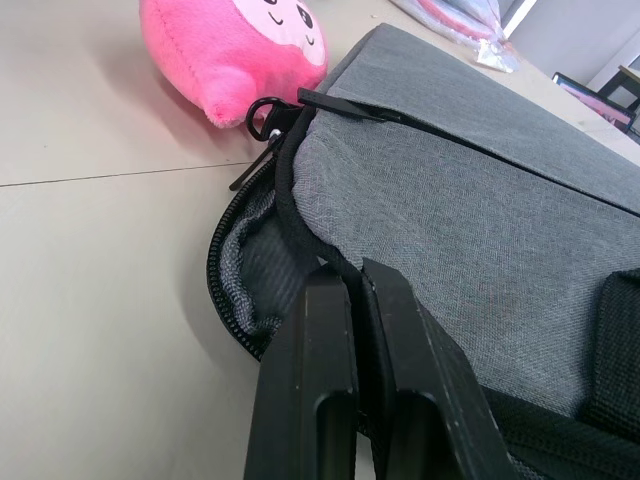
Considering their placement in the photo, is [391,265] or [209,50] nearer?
[391,265]

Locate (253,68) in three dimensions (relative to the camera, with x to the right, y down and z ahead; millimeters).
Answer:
(-28, -72, 165)

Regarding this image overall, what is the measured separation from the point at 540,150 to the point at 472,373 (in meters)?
0.161

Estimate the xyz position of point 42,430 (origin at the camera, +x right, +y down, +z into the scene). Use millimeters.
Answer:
(-58, 40, 82)

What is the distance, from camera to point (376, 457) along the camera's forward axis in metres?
0.067

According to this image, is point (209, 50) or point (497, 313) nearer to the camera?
point (497, 313)

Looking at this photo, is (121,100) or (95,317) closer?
(95,317)

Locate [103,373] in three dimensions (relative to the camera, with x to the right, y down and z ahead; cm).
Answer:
(-5.2, 3.2, 9.3)

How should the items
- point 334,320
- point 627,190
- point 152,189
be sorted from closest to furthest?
point 334,320, point 152,189, point 627,190

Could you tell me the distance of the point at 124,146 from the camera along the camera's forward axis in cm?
14.6

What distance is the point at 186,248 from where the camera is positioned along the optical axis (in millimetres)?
120

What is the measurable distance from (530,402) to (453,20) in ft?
1.711

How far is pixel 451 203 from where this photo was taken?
135 millimetres

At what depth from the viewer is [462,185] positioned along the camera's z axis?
143mm

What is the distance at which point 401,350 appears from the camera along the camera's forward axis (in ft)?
0.205

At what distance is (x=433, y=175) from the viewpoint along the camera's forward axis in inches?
5.57

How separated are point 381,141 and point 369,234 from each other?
0.174ft

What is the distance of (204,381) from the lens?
9.9 centimetres

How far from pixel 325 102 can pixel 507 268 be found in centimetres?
8.8

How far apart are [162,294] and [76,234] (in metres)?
0.033

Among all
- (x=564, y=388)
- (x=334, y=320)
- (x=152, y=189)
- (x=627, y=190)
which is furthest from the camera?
(x=627, y=190)

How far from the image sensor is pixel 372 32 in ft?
0.778
